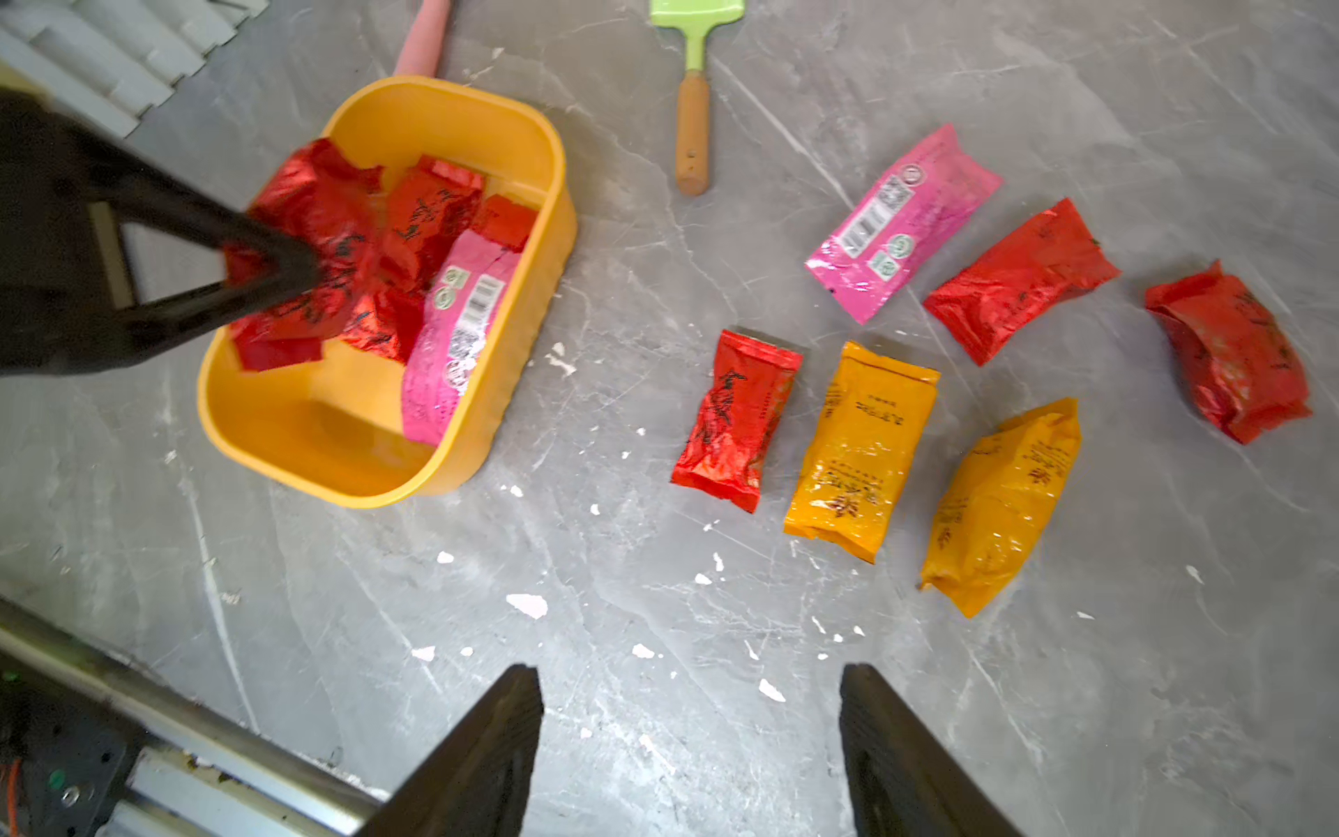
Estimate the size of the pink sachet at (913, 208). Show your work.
Physical size ≈ 12.7 cm
Edges: (833, 292), (966, 154)
Size in pixels = √((966 − 833)² + (292 − 154)²) = 192 px
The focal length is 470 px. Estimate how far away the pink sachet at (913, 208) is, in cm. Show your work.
Depth = focal length × physical size ÷ size in pixels = 470 × 12.7 ÷ 192 = 31.1 cm
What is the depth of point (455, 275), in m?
0.285
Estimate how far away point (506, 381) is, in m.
0.299
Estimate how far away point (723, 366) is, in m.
0.291
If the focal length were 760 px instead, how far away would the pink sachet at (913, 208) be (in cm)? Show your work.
Depth = focal length × physical size ÷ size in pixels = 760 × 12.7 ÷ 192 = 50.3 cm
